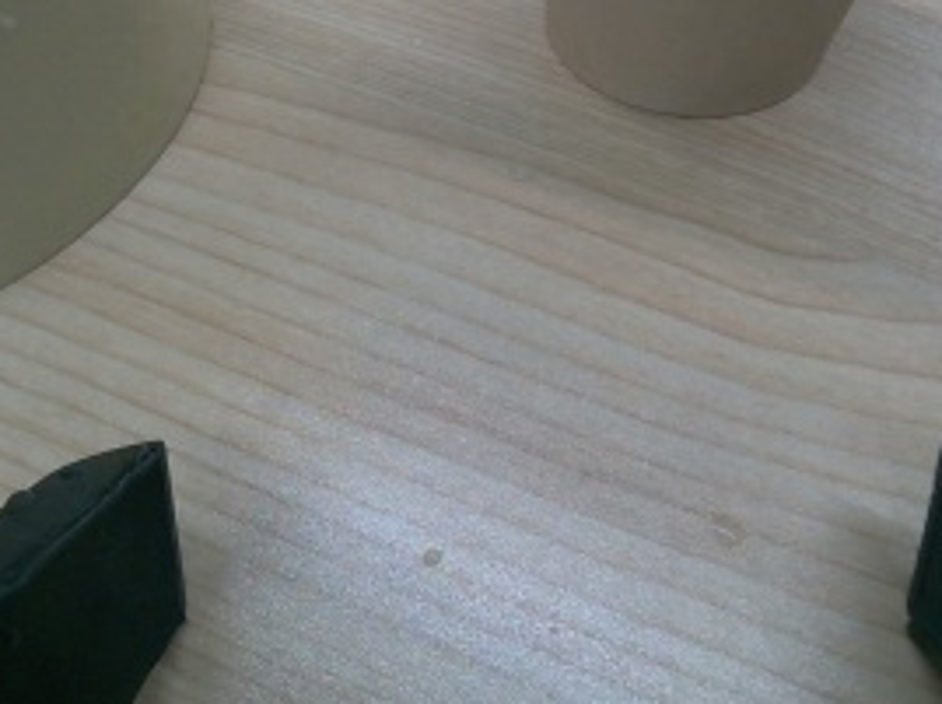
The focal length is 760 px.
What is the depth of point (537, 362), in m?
0.113
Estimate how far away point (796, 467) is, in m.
0.106
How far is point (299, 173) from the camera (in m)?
0.130
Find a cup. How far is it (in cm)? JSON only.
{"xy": [684, 57], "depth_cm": 12.4}
